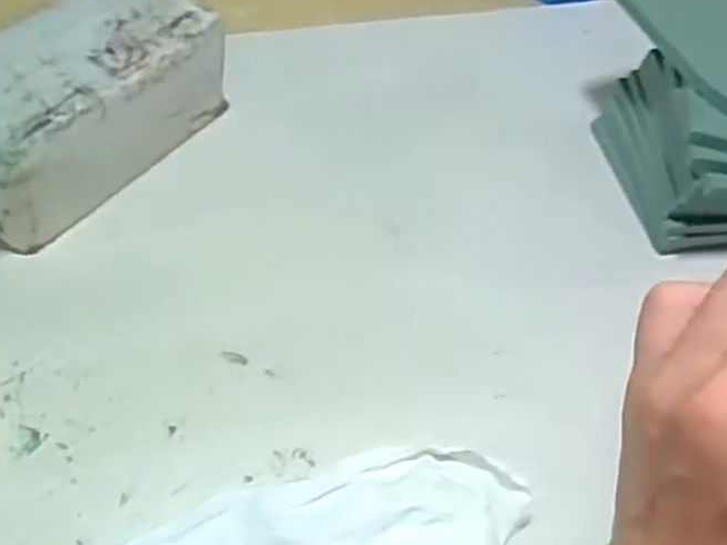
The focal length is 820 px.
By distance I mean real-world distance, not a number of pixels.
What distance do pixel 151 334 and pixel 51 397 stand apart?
0.273ft

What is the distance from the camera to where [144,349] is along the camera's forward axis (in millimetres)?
567

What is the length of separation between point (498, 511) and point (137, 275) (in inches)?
12.25

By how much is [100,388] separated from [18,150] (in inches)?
6.41

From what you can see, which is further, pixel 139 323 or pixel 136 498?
pixel 139 323

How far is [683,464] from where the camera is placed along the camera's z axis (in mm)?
210

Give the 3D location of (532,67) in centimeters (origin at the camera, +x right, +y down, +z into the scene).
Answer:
(15.9, -19.1, 82.7)

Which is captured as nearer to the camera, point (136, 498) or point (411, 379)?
point (136, 498)

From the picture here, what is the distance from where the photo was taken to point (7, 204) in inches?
21.73

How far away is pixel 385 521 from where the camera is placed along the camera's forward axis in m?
0.49

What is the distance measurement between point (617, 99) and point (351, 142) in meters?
0.24

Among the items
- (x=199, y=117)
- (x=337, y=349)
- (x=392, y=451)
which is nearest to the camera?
(x=392, y=451)

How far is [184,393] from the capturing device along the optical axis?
552 millimetres

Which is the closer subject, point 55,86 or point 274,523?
point 274,523

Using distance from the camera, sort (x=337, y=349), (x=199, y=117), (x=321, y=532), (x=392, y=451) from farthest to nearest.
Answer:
(x=199, y=117) → (x=337, y=349) → (x=392, y=451) → (x=321, y=532)

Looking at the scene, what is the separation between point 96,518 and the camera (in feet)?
1.61

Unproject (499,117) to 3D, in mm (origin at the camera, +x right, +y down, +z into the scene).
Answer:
(124, -140, 796)

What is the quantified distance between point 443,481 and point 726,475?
0.34 metres

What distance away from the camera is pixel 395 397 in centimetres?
57.9

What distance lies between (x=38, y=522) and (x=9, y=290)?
18.1cm

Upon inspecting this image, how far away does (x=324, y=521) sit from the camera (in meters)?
0.49

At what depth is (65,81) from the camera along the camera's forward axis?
1.854 ft

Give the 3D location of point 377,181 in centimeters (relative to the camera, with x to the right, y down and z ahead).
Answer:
(1.1, -7.8, 75.1)
